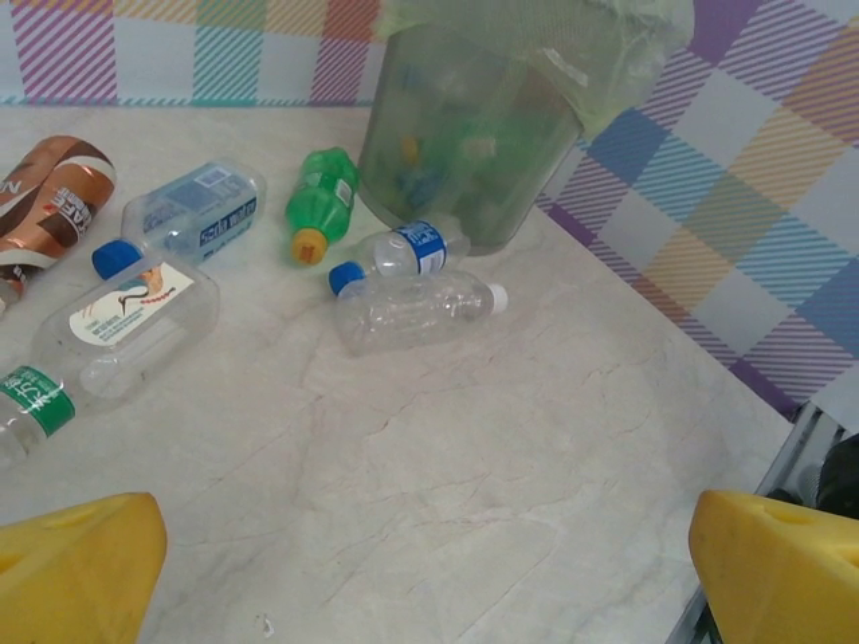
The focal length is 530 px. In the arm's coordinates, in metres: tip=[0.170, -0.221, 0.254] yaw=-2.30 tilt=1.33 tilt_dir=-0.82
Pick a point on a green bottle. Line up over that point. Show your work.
Green bottle: pixel (320, 204)
Spot straight below the gripper: below the image
Offset right in the image ≈ -0.034 m
Offset up in the image ≈ 0.385 m
Image right, in the arm's axes = (cos(yaw), sin(yaw)) = (cos(-2.30), sin(-2.30)) = (-0.666, -0.746)
Image up, in the arm's axes = (-sin(yaw), cos(yaw)) = (0.746, -0.666)
Move = offset right × image right + offset up × image up = -0.034 × (-0.666, -0.746) + 0.385 × (0.746, -0.666) = (0.310, -0.231) m
New position = tip + move = (0.170, -0.221) + (0.310, -0.231) = (0.480, -0.452) m
Distance to move = √(0.310² + (-0.231)²) = 0.387 m
Lined up before moving (within 0.02 m)? 0.387 ≥ 0.02, so no
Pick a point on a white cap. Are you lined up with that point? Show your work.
White cap: pixel (499, 294)
Spot straight below the gripper: below the image
Offset right in the image ≈ 0.147 m
Offset up in the image ≈ 0.349 m
Image right, in the arm's axes = (cos(yaw), sin(yaw)) = (cos(-2.30), sin(-2.30)) = (-0.666, -0.746)
Image up, in the arm's axes = (-sin(yaw), cos(yaw)) = (0.746, -0.666)
Move = offset right × image right + offset up × image up = 0.147 × (-0.666, -0.746) + 0.349 × (0.746, -0.666) = (0.162, -0.342) m
New position = tip + move = (0.170, -0.221) + (0.162, -0.342) = (0.332, -0.563) m
Distance to move = √(0.162² + (-0.342)²) = 0.378 m
Lined up (within 0.02 m)? 0.378 ≥ 0.02, so no
